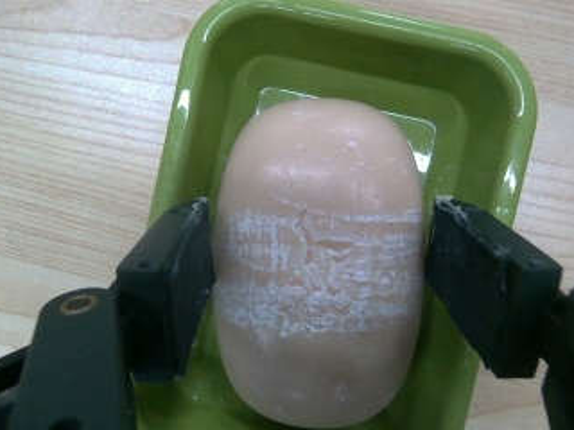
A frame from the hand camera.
At which pixel can you see a green dish, and how far away, in millimetres?
(189, 117), 101 mm
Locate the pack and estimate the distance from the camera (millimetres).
I'd need a view that shows the pack, and this one doesn't.
Let me know the depth of the point at (74, 167). (in millimetres)
Maybe 139 mm.
Tell me the distance from the camera to the point at (522, 135). (in millimetres)
Depth: 95 mm.
Depth to the pink soap bar located at (318, 267), please. (in millimetres)
The camera is 82 mm from the pink soap bar located at (318, 267).
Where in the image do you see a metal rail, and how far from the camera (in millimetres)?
I don't see any metal rail in this image.
